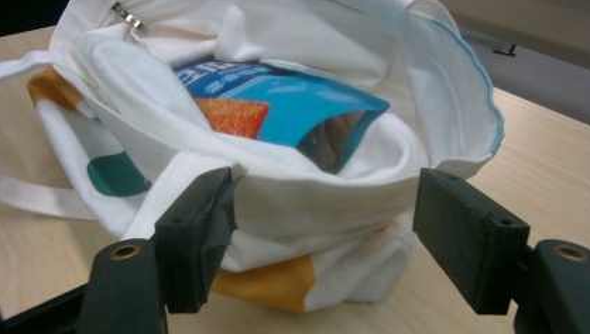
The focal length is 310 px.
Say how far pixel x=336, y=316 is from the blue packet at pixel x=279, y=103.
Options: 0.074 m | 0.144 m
0.144 m

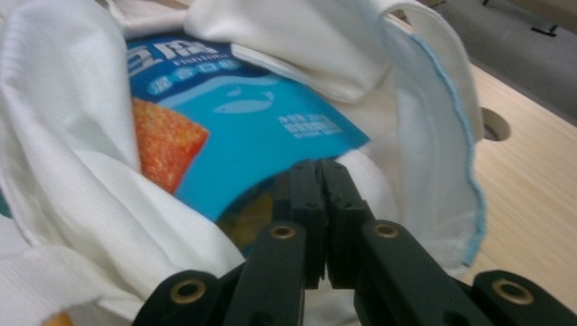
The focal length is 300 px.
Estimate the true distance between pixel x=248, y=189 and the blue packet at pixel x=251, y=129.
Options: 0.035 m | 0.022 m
0.035 m

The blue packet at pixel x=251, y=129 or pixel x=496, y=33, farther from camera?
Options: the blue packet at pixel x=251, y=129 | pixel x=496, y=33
pixel x=496, y=33

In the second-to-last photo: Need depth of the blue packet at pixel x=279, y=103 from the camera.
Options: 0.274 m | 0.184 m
0.184 m

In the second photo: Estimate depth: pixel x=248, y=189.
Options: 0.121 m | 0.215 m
0.121 m

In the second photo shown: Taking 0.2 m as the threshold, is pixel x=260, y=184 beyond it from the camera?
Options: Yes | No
No

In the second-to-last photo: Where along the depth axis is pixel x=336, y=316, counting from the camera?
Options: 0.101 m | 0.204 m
0.204 m

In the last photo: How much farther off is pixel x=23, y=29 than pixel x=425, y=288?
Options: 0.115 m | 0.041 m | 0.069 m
0.069 m

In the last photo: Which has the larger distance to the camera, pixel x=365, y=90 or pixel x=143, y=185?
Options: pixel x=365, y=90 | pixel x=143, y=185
pixel x=365, y=90

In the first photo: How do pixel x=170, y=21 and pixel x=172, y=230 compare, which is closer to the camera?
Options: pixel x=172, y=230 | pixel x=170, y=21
pixel x=172, y=230

